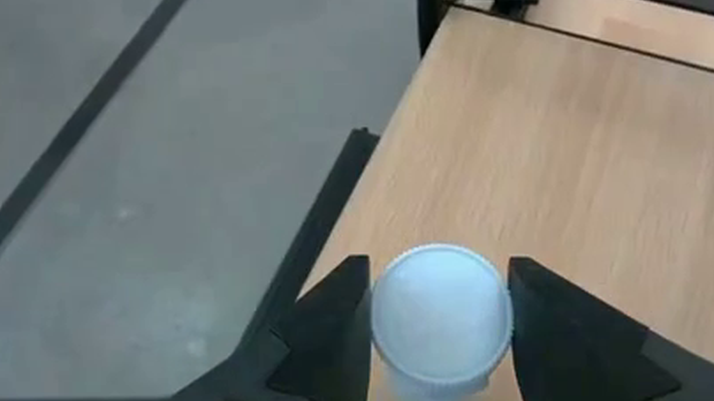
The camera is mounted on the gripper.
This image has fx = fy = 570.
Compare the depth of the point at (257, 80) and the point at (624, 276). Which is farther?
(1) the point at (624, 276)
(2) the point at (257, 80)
(2)
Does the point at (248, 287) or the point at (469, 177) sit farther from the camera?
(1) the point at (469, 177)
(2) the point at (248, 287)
(2)
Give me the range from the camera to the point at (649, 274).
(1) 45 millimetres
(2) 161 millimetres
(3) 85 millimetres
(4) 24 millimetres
(2)
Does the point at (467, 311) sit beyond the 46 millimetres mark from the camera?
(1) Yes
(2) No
(1)
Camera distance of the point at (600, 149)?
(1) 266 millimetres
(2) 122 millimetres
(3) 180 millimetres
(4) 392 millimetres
(3)
